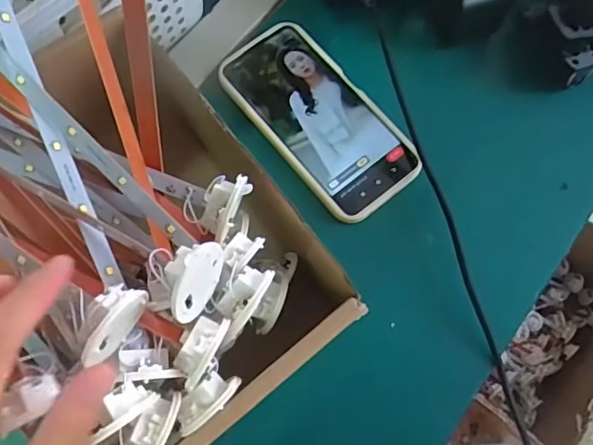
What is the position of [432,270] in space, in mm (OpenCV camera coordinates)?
(95, 34, 359)

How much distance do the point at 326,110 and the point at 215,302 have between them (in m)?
0.194

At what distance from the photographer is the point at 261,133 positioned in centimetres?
39.5

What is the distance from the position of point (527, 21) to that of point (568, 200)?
0.467ft

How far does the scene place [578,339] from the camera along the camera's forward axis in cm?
99.4

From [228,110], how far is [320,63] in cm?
8.1

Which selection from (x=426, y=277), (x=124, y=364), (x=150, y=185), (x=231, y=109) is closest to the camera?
(x=124, y=364)

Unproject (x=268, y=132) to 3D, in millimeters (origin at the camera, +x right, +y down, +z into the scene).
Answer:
(-21, -68, 389)

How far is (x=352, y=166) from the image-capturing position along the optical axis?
38.1 centimetres

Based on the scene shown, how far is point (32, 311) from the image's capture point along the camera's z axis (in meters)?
0.196

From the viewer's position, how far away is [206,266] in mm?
237

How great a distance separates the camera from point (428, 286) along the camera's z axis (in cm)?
35.9

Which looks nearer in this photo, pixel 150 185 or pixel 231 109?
pixel 150 185

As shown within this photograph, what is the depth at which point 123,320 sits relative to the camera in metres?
0.223

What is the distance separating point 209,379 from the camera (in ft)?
0.854

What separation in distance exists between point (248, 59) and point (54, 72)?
0.496 feet

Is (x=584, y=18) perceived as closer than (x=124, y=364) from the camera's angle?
No

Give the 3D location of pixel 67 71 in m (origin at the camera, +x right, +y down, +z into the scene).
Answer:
(-0.139, -0.092, 0.313)

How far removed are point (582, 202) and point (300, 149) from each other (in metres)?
0.213

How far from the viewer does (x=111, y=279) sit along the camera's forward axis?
9.97 inches

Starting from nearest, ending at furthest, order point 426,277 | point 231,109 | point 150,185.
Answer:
1. point 150,185
2. point 426,277
3. point 231,109

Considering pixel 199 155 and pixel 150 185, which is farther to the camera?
pixel 199 155

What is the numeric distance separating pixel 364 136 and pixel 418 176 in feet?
0.165
